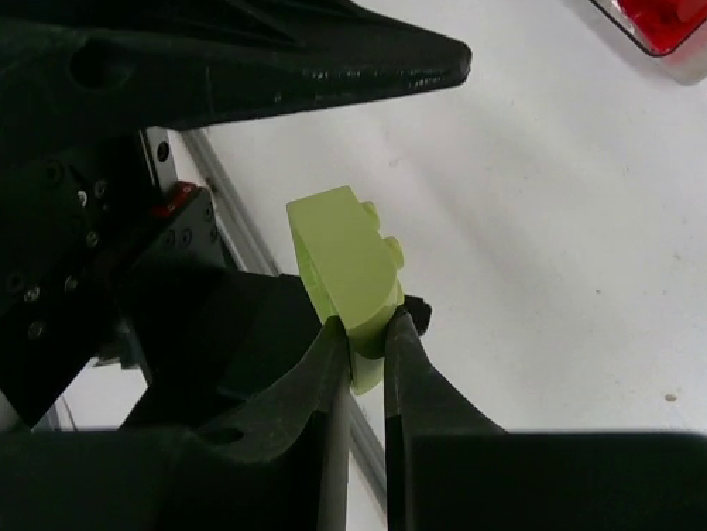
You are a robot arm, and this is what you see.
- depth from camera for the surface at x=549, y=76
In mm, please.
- approx. 345 millimeters
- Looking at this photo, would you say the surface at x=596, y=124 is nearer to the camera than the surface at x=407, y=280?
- yes
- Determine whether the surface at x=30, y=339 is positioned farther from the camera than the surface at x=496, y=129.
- no
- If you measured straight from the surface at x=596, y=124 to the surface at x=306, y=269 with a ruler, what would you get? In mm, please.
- approx. 246 millimeters
